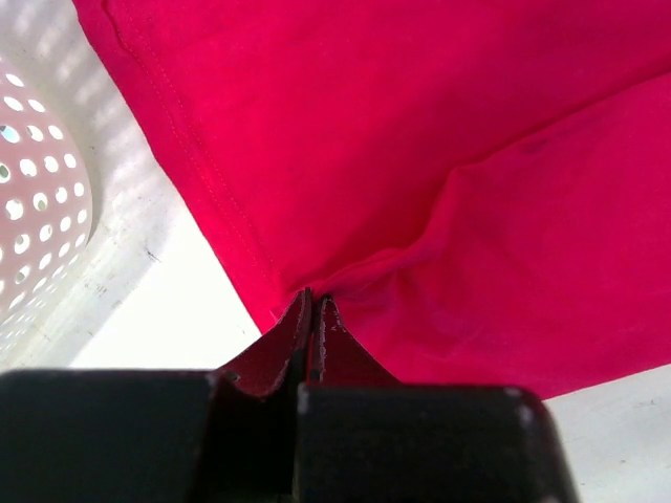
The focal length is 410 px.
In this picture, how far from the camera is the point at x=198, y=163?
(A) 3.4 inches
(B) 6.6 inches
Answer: (B)
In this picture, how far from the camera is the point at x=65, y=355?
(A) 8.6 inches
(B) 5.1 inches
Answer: (A)
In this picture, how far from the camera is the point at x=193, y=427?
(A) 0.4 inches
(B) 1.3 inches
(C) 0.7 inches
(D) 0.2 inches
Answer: (B)
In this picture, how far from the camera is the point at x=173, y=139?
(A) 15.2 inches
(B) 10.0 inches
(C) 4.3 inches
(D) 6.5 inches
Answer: (D)
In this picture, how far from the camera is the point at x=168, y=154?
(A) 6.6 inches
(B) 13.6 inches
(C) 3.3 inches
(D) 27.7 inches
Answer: (A)
